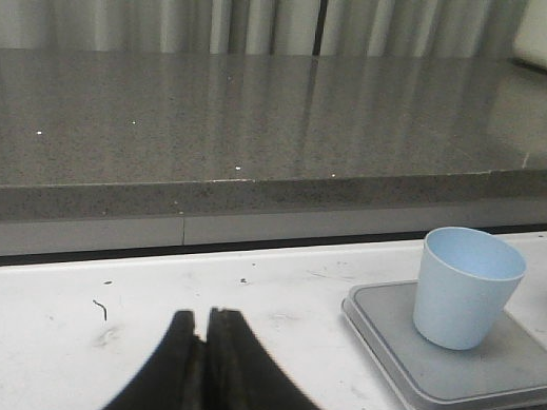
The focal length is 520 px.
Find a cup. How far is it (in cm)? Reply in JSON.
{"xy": [449, 290], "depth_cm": 40.0}
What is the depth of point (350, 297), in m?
0.489
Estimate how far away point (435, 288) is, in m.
0.409
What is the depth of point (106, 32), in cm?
107.1
